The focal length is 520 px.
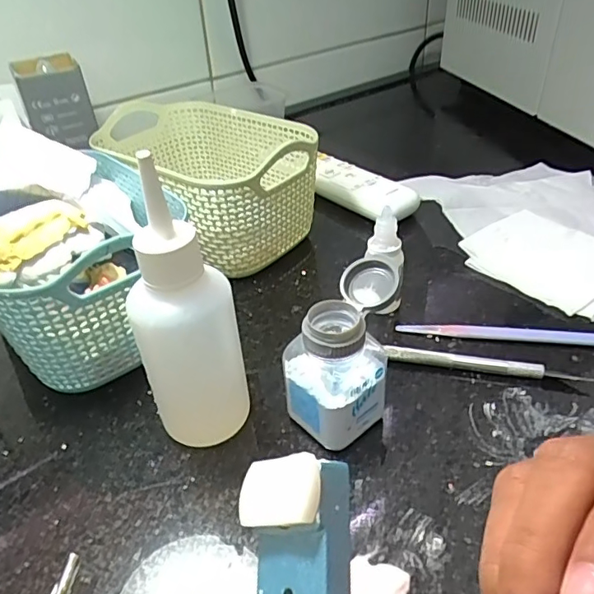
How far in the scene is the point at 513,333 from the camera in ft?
1.06

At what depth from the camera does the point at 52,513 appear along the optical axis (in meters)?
0.25

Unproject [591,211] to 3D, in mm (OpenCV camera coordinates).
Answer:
(262, -77, 467)

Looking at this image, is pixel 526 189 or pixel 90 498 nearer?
pixel 90 498

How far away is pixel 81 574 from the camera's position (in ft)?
0.73

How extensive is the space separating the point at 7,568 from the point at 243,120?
0.34m

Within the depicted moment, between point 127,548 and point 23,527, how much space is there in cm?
5.2

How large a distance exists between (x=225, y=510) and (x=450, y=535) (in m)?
0.10

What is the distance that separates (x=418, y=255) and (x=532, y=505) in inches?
11.10

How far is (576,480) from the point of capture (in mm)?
135

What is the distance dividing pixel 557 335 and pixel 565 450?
19.6 cm

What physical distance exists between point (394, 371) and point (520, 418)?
0.07m

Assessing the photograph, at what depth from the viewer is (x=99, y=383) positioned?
30.2 centimetres

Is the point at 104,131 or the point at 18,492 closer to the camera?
the point at 18,492

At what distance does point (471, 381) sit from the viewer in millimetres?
301

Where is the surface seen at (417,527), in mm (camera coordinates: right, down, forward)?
(53, 102, 233)

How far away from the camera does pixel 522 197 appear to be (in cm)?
46.7

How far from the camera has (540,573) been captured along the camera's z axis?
4.92 inches

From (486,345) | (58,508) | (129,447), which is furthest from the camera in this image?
(486,345)

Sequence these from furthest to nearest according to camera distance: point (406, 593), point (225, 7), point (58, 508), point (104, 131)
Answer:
point (225, 7) → point (104, 131) → point (58, 508) → point (406, 593)

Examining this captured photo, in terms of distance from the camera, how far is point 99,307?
0.896 feet

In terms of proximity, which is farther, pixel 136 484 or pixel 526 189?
pixel 526 189

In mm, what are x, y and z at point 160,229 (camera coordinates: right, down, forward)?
(-55, -27, 212)
